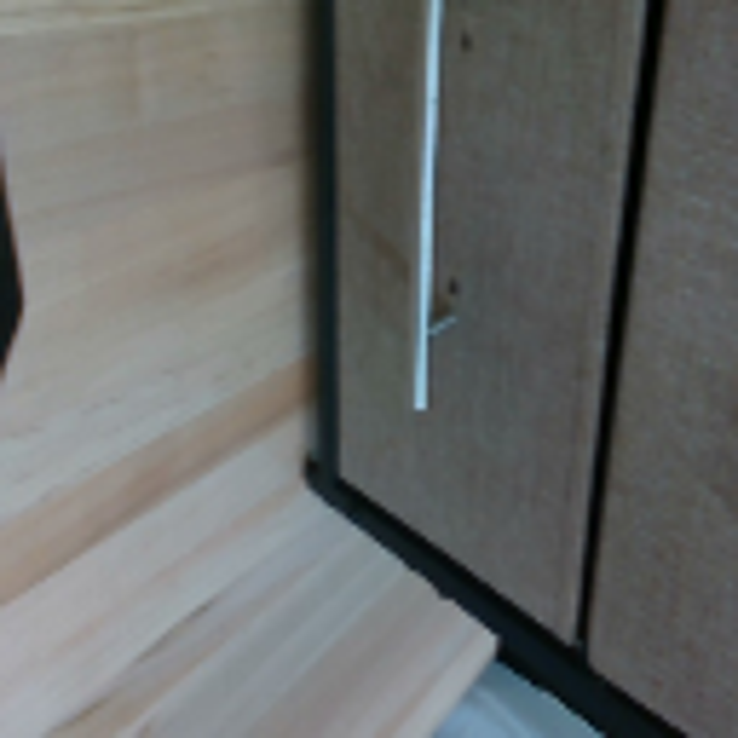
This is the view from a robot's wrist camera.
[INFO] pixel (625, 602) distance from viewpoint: 40.9 cm
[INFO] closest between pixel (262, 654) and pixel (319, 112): Pixel (319, 112)
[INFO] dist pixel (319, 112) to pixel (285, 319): 11.2 cm
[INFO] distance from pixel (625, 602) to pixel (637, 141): 19.3 cm
